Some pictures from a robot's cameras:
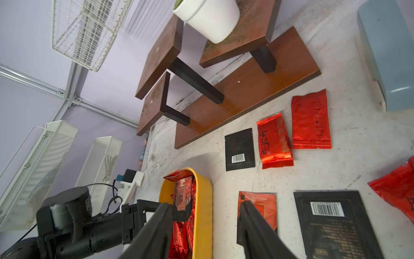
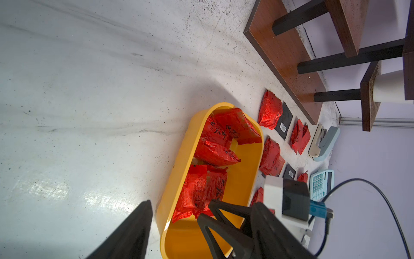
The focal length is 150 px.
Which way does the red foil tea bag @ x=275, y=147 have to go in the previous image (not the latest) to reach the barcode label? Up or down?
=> down
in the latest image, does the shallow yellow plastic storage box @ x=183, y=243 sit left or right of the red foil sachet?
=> left
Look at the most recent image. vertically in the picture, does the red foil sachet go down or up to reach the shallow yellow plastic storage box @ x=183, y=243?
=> down
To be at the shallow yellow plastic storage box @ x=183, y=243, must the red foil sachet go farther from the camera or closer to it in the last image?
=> closer
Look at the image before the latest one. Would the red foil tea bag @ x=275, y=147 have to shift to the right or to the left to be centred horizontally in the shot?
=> left
